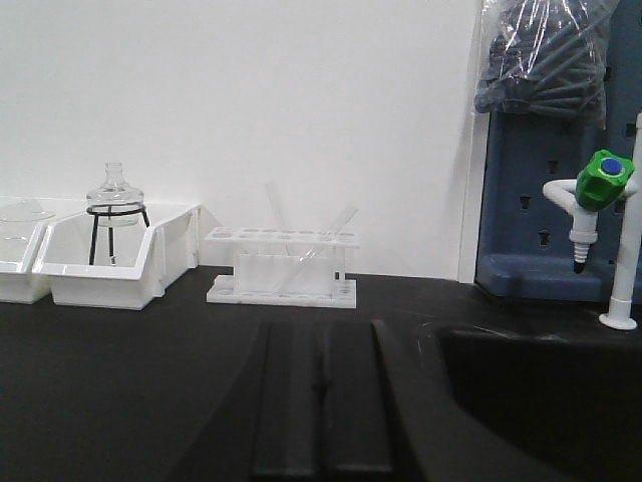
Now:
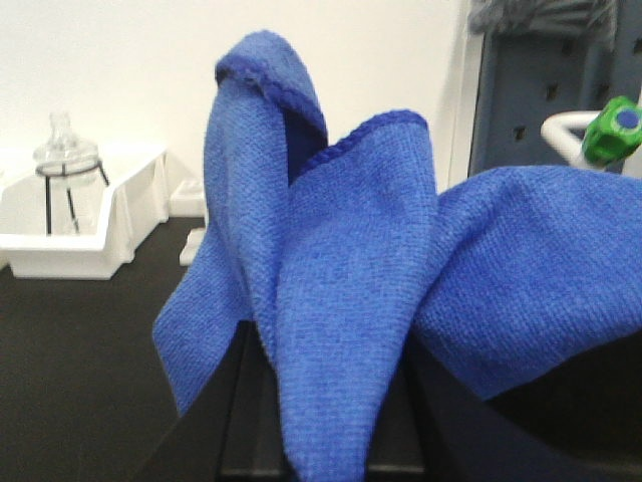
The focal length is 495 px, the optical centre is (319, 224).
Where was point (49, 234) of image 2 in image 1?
[91, 264]
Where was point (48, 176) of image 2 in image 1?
[97, 214]
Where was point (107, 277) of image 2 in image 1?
[139, 308]
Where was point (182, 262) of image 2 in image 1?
[208, 299]
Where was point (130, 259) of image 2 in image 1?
[161, 295]
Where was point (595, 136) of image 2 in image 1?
[584, 180]
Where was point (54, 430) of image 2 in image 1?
[87, 420]
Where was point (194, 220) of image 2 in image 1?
[220, 268]
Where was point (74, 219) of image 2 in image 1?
[112, 257]
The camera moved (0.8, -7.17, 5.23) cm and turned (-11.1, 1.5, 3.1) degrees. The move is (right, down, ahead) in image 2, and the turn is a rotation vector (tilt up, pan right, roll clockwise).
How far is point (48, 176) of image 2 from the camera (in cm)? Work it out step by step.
Match in image 1: (97, 214)
Lens distortion: small
Without the rotation = (97, 214) rotated by (11.1, -1.5, -3.1) degrees = (74, 129)
Disparity in y = 129 - 176 = -47 px
Pixels from centre = 129 - 224 = -95 px
Depth = (focal length * move down - pixels from centre * move ahead) / disparity = (495 * (-7.17) - (-95) * 5.23) / (-47) = (-3549.15 - (-496.85)) / (-47) = -3052.3 / (-47) = 64.9 cm
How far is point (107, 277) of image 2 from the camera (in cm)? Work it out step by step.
Match in image 1: (139, 308)
Lens distortion: small
Without the rotation = (139, 308) rotated by (11.1, -1.5, -3.1) degrees = (129, 222)
Disparity in y = 222 - 277 = -55 px
Pixels from centre = 222 - 224 = -2 px
Depth = (focal length * move down - pixels from centre * move ahead) / disparity = (495 * (-7.17) - (-2) * 5.23) / (-55) = (-3549.15 - (-10.46)) / (-55) = -3538.69 / (-55) = 64.3 cm
